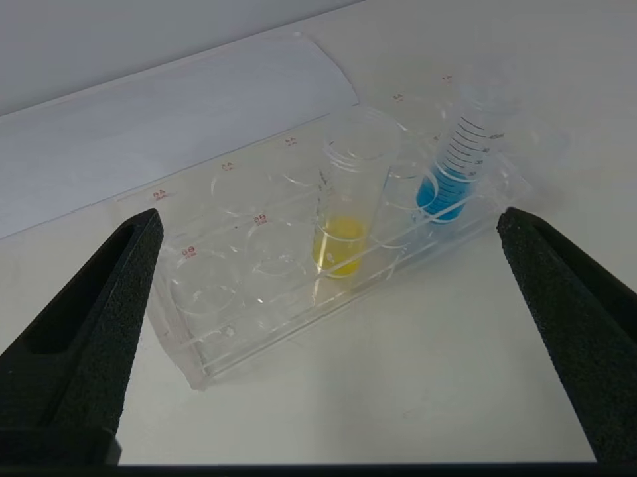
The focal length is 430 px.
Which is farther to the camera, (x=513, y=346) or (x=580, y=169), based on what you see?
(x=580, y=169)

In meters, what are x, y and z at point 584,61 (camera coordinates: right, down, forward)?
(0.246, -0.165, 0.404)

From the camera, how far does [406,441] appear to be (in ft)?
0.749

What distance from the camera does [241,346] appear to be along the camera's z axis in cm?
24.2

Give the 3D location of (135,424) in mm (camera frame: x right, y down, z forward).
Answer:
(-96, 98, 219)

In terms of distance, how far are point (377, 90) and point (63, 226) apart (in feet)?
0.856

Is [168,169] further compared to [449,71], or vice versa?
[449,71]

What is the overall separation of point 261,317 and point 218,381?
0.141ft

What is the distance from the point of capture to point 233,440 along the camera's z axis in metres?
0.220

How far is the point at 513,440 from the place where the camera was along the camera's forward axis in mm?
234

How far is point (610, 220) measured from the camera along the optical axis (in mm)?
313

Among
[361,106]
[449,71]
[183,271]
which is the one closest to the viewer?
[183,271]

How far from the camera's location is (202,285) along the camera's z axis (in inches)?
10.00

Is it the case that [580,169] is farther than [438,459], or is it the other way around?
[580,169]

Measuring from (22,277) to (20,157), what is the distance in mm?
93

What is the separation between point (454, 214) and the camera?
10.09 inches

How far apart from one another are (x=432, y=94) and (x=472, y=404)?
24.6cm

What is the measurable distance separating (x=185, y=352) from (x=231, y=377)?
30 mm

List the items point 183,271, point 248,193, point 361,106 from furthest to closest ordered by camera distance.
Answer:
point 361,106 → point 248,193 → point 183,271

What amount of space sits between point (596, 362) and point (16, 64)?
37.8cm

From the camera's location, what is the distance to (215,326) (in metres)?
0.244

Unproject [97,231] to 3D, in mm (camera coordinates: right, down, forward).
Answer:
(-144, -5, 272)

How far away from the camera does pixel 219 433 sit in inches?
8.72
